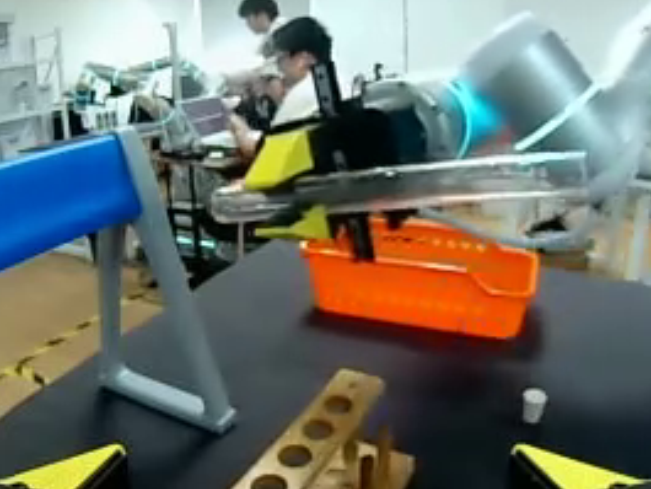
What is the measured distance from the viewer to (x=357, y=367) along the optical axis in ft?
1.814

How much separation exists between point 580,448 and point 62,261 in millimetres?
3376

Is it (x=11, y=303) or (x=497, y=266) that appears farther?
(x=11, y=303)

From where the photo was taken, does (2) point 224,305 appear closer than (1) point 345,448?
No

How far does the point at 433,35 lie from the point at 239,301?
4.974 meters

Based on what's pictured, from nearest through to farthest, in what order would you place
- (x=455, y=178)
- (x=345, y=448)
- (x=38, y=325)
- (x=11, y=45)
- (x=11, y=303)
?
(x=455, y=178), (x=345, y=448), (x=38, y=325), (x=11, y=303), (x=11, y=45)

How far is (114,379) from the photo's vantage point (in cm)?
51.0

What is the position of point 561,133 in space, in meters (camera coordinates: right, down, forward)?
(0.198, -0.094, 0.401)

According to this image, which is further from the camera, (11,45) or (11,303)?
(11,45)

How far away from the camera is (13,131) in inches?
161.07

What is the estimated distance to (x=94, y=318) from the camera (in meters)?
2.348

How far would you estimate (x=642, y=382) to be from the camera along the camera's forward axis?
0.484 metres

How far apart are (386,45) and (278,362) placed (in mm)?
5234

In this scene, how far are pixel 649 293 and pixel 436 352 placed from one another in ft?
1.306

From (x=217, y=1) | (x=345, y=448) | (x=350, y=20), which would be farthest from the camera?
(x=217, y=1)

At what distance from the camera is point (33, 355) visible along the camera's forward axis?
200.5 cm

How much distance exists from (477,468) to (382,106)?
0.978 feet

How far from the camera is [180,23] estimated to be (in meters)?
6.165

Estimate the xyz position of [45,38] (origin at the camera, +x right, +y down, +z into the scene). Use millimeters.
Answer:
(-2780, -2094, 4391)

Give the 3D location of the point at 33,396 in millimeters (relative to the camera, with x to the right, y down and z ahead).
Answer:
(-321, 165, 491)

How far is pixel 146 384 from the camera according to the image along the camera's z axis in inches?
19.63

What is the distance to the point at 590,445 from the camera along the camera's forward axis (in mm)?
403

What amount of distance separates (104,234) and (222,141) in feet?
6.478
